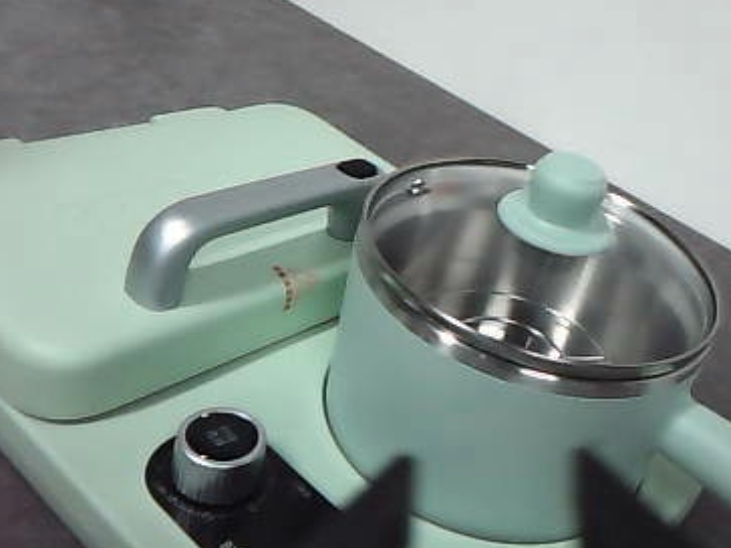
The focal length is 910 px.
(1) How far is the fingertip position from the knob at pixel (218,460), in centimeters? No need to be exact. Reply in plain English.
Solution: Straight-line range from the fingertips to the knob at pixel (218,460): 24 cm.
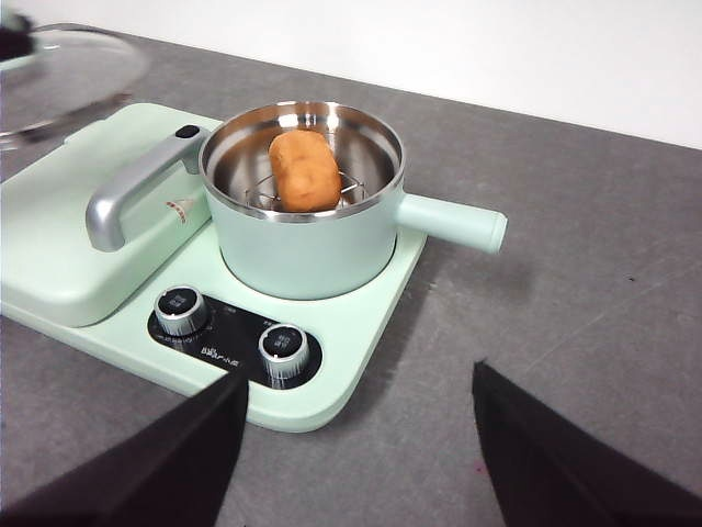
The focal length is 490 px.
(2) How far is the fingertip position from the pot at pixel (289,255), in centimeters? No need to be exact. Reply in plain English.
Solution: Straight-line range from the fingertips to the pot at pixel (289,255): 24 cm.
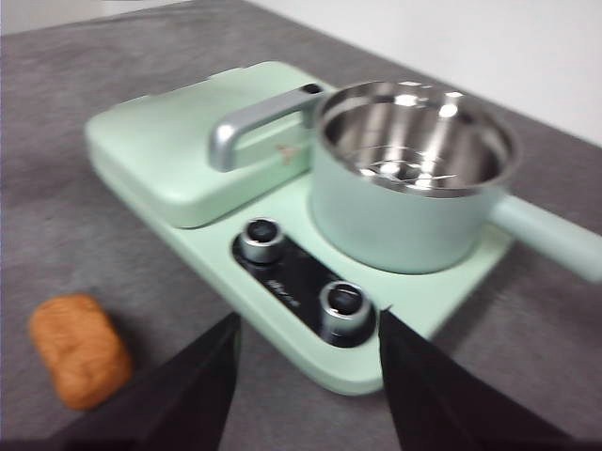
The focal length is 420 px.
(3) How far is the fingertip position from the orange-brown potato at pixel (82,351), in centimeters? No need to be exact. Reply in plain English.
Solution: Straight-line range from the fingertips to the orange-brown potato at pixel (82,351): 22 cm.
